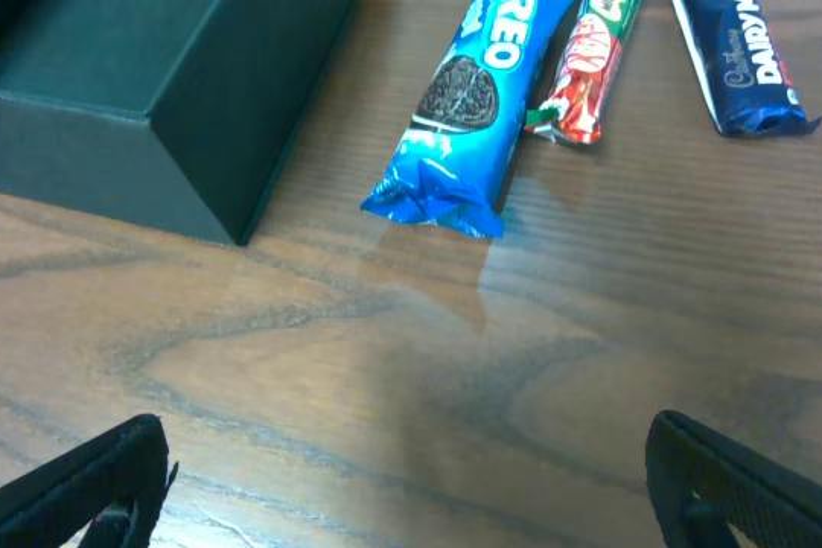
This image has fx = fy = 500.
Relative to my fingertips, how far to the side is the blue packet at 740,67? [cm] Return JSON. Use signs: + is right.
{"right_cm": 15}
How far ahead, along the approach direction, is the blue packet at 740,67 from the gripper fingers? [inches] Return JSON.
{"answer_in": 6}
